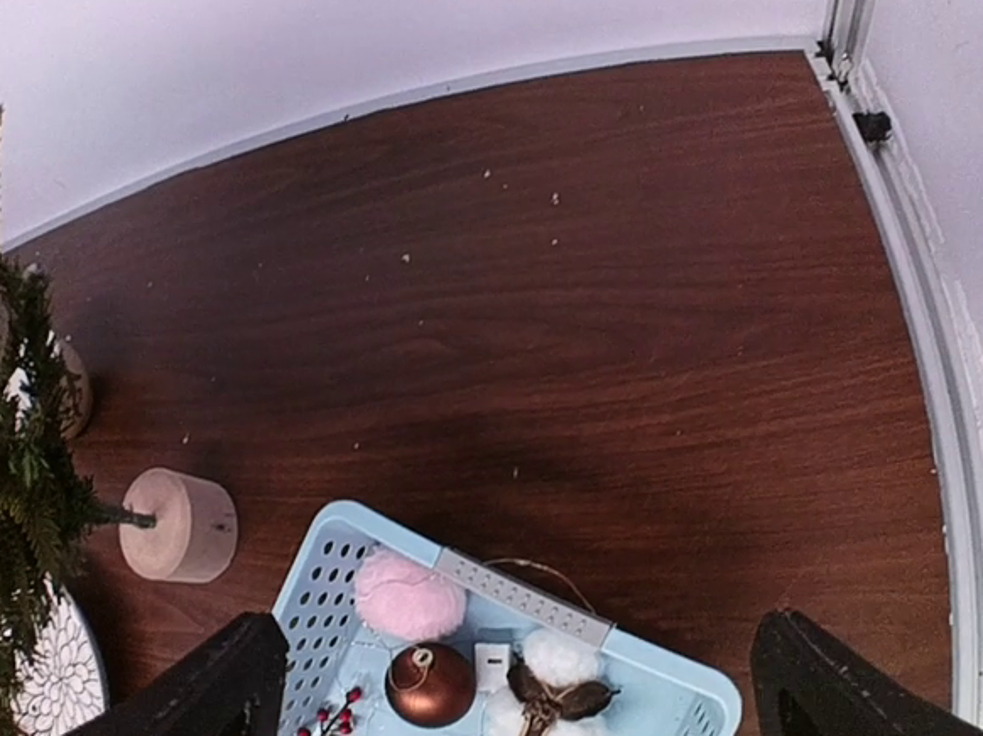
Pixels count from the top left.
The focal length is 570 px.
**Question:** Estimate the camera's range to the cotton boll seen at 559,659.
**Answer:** 10 in from the camera.

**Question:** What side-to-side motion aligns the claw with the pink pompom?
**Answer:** 2 in left or so.

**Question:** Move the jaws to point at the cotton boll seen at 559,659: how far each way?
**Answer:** Slide 1 in right and 6 in down.

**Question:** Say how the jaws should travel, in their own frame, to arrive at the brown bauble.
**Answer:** I'd say 2 in left, 6 in down and 4 in forward.

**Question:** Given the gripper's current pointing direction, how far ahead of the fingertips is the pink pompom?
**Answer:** That'd be 5 in.

